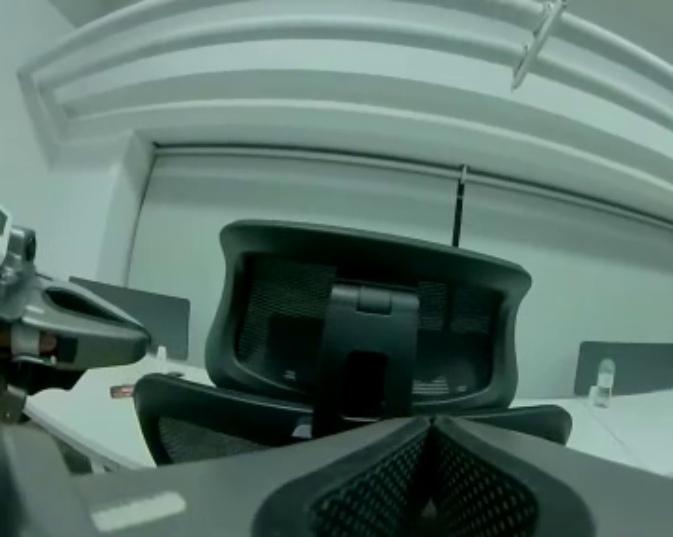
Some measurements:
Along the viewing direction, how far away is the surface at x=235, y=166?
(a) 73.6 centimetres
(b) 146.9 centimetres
b
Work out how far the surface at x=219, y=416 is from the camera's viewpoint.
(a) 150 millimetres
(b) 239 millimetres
b
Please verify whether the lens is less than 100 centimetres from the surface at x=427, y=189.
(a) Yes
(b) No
b
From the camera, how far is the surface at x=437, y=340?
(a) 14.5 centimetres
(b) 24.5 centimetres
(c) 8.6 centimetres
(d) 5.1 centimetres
b
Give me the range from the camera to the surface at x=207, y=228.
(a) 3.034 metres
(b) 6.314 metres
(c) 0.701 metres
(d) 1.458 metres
d
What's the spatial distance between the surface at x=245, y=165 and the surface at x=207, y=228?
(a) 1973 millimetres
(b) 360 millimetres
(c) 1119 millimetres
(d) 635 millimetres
b
